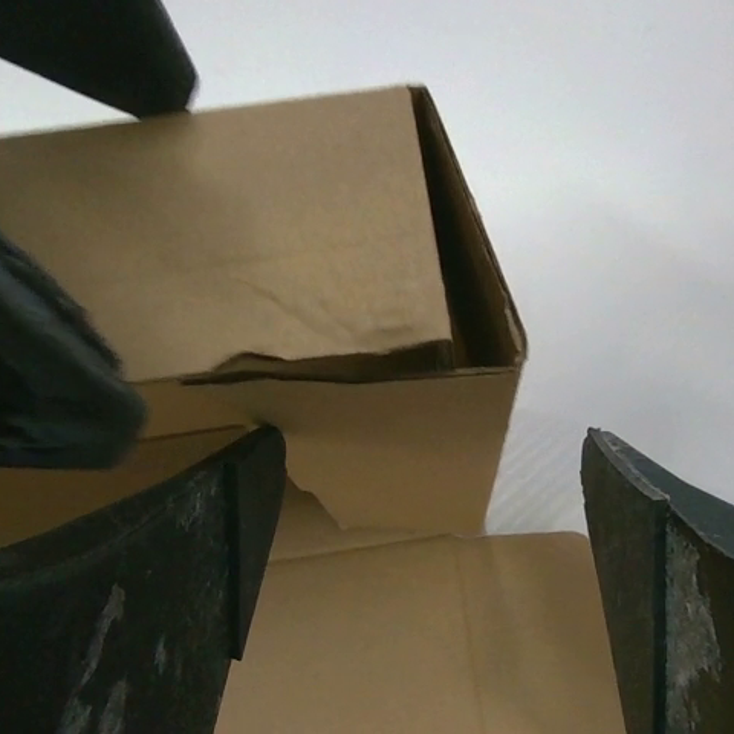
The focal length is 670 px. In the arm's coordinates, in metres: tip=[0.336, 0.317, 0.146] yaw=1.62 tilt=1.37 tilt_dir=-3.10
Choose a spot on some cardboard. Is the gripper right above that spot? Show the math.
Cardboard: pixel (257, 236)
Spot straight below the gripper: (431, 447)
Gap right in the picture ≈ -0.029 m
Gap up in the picture ≈ 0.018 m
Picture right, in the arm's axes = (cos(yaw), sin(yaw)) = (cos(1.62), sin(1.62)) = (-0.049, 0.999)
Picture up, in the arm's axes = (-sin(yaw), cos(yaw)) = (-0.999, -0.049)
Move = gap right × picture right + gap up × picture up = -0.029 × (-0.049, 0.999) + 0.018 × (-0.999, -0.049) = (-0.017, -0.030) m
Target = tip + move = (0.336, 0.317) + (-0.017, -0.030) = (0.319, 0.287) m
Length of the move = √((-0.017)² + (-0.030)²) = 0.034 m
Lined up (within 0.02 m)? 0.034 ≥ 0.02, so no
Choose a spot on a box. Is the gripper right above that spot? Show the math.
Box: pixel (428, 630)
Spot straight below the gripper: (431, 447)
Gap right in the picture ≈ -0.004 m
Gap up in the picture ≈ -0.022 m
Picture right, in the arm's axes = (cos(yaw), sin(yaw)) = (cos(1.62), sin(1.62)) = (-0.049, 0.999)
Picture up, in the arm's axes = (-sin(yaw), cos(yaw)) = (-0.999, -0.049)
Move = gap right × picture right + gap up × picture up = -0.004 × (-0.049, 0.999) + (-0.022) × (-0.999, -0.049) = (0.022, -0.003) m
Target = tip + move = (0.336, 0.317) + (0.022, -0.003) = (0.358, 0.314) m
Length of the move = √(0.022² + (-0.003)²) = 0.022 m
Lined up (within 0.02 m)? 0.022 ≥ 0.02, so no
